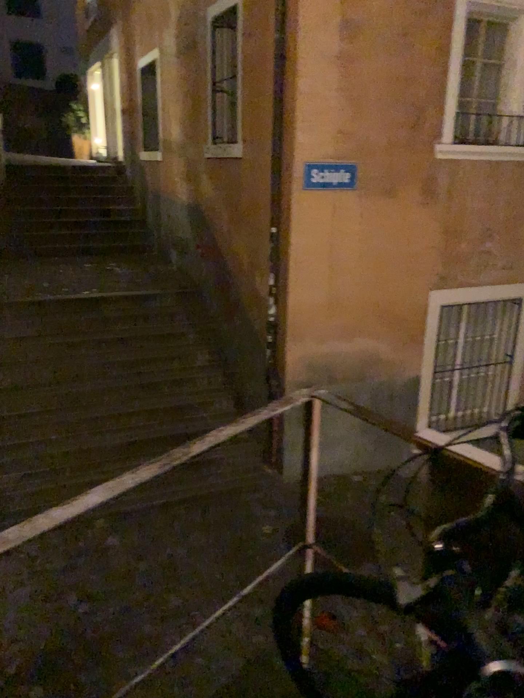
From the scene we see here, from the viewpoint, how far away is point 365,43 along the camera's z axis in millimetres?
4590

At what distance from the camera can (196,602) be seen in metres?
3.97

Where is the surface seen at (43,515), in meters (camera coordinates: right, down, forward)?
(-0.34, 0.27, 0.89)

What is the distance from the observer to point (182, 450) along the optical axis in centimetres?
115

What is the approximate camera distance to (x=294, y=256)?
16.4 ft

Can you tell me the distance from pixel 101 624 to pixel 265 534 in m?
1.49

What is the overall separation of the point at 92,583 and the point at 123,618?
0.42 m

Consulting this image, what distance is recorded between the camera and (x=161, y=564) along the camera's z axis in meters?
4.30

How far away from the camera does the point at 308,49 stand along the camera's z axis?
4.50 m

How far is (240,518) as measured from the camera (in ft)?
16.3

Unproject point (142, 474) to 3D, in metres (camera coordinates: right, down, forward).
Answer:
(-0.22, 0.24, 1.05)

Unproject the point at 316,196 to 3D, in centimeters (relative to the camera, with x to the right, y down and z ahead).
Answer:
(47, -122, 486)

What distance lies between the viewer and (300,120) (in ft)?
15.2

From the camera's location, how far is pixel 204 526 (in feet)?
15.8

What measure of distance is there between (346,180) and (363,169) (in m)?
0.18
